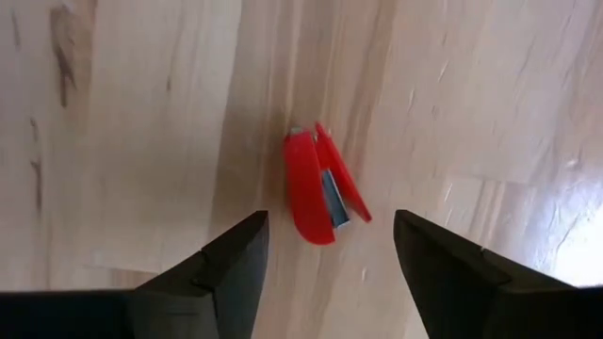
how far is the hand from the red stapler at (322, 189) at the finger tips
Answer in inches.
0.6 inches
